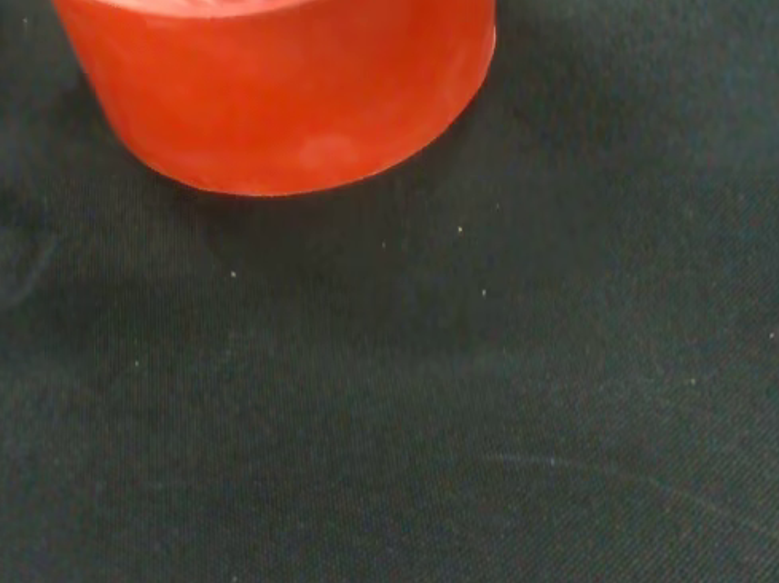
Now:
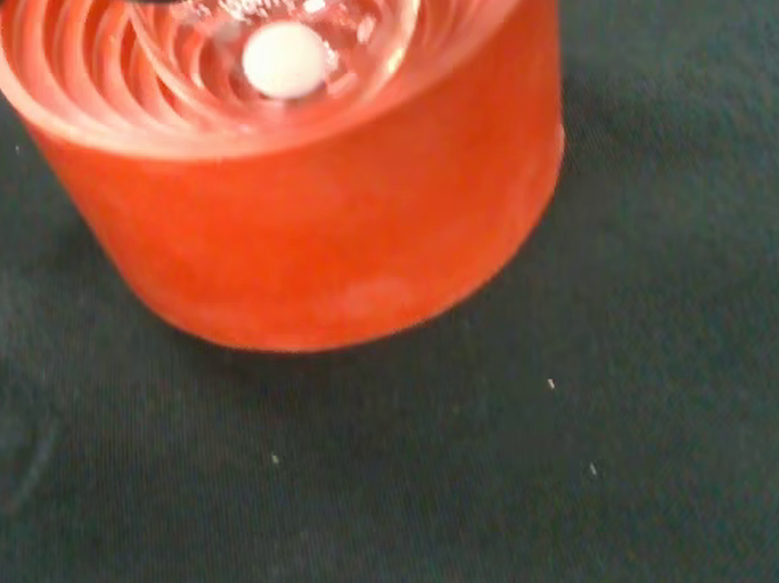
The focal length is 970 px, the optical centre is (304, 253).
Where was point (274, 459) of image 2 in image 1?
[233, 275]
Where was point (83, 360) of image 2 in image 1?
[78, 193]
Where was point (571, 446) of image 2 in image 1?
[469, 276]
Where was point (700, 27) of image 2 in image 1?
out of view
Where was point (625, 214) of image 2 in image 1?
[536, 106]
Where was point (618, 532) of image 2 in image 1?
[497, 337]
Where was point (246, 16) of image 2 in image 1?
out of view
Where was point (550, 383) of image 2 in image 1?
[459, 230]
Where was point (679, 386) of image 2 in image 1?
[559, 236]
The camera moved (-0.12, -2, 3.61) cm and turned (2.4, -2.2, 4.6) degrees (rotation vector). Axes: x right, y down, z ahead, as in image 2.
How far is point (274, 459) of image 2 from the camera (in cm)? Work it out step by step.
In image 1: (233, 275)
Lens distortion: small
With the camera's turn undone = (233, 275) rotated by (-2.4, 2.2, -4.6) degrees = (274, 320)
Shift in y = 320 - 459 = -139 px
Pixels from centre = 320 - 253 = 67 px
Depth = (focal length * move down - pixels from centre * move ahead) / shift = (970 * (-2) - 67 * 3.61) / (-139) = (-1940 - 241.87) / (-139) = -2181.87 / (-139) = 15.7 cm
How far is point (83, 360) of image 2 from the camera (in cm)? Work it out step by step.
In image 1: (78, 193)
Lens distortion: small
With the camera's turn undone = (78, 193) rotated by (-2.4, 2.2, -4.6) degrees = (115, 251)
Shift in y = 251 - 360 = -109 px
Pixels from centre = 251 - 253 = -2 px
Depth = (focal length * move down - pixels from centre * move ahead) / shift = (970 * (-2) - (-2) * 3.61) / (-109) = (-1940 - (-7.22)) / (-109) = -1932.78 / (-109) = 17.7 cm
